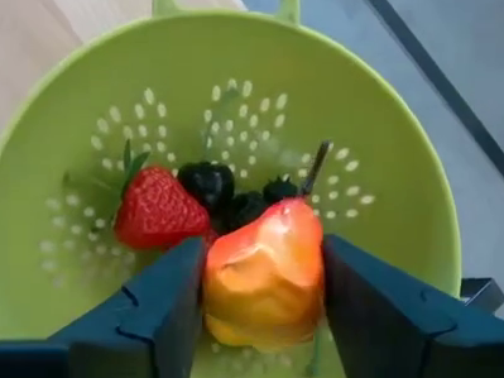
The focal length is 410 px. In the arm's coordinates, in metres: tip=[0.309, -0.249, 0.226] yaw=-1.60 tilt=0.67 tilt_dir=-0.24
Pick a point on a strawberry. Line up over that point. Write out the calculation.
Strawberry: at (159, 206)
Spot straight below the gripper: (266, 259)
Error right in the image ≈ -0.029 m
Error up in the image ≈ 0.023 m
Image right, in the arm's axes = (cos(yaw), sin(yaw)) = (cos(-1.60), sin(-1.60)) = (-0.029, -1.000)
Image up, in the arm's axes = (-sin(yaw), cos(yaw)) = (1.000, -0.029)
Move = error right × image right + error up × image up = -0.029 × (-0.029, -1.000) + 0.023 × (1.000, -0.029) = (0.024, 0.028) m
Target = tip + move = (0.309, -0.249) + (0.024, 0.028) = (0.333, -0.221) m
Length of the move = √(0.024² + 0.028²) = 0.037 m
Lined up already (within 0.02 m)? 0.037 ≥ 0.02, so no
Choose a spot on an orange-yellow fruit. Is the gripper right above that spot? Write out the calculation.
Orange-yellow fruit: at (263, 277)
Spot straight below the gripper: (266, 259)
Error right in the image ≈ -0.004 m
Error up in the image ≈ -0.006 m
Image right, in the arm's axes = (cos(yaw), sin(yaw)) = (cos(-1.60), sin(-1.60)) = (-0.029, -1.000)
Image up, in the arm's axes = (-sin(yaw), cos(yaw)) = (1.000, -0.029)
Move = error right × image right + error up × image up = -0.004 × (-0.029, -1.000) + (-0.006) × (1.000, -0.029) = (-0.006, 0.004) m
Target = tip + move = (0.309, -0.249) + (-0.006, 0.004) = (0.303, -0.245) m
Length of the move = √((-0.006)² + 0.004²) = 0.007 m
Lined up (within 0.02 m)? 0.007 < 0.02, so yes
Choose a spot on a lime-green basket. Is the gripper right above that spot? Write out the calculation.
Lime-green basket: at (81, 127)
Spot straight below the gripper: (266, 259)
Error right in the image ≈ -0.056 m
Error up in the image ≈ 0.045 m
Image right, in the arm's axes = (cos(yaw), sin(yaw)) = (cos(-1.60), sin(-1.60)) = (-0.029, -1.000)
Image up, in the arm's axes = (-sin(yaw), cos(yaw)) = (1.000, -0.029)
Move = error right × image right + error up × image up = -0.056 × (-0.029, -1.000) + 0.045 × (1.000, -0.029) = (0.047, 0.055) m
Target = tip + move = (0.309, -0.249) + (0.047, 0.055) = (0.356, -0.194) m
Length of the move = √(0.047² + 0.055²) = 0.072 m
Lined up (within 0.02 m)? 0.072 ≥ 0.02, so no
